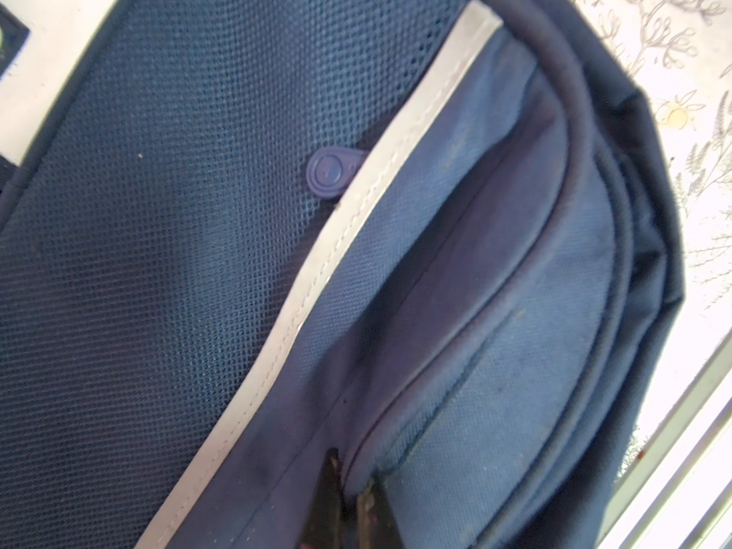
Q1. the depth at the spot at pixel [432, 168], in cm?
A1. About 7.5cm from the camera.

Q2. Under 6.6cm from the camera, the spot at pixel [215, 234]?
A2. no

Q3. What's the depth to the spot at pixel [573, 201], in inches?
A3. 2.8in from the camera.

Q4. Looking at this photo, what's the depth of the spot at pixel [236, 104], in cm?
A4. It's roughly 8.4cm from the lens.

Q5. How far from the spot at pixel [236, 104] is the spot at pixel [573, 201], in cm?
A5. Roughly 8.7cm.

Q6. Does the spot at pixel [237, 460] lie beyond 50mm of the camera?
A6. yes

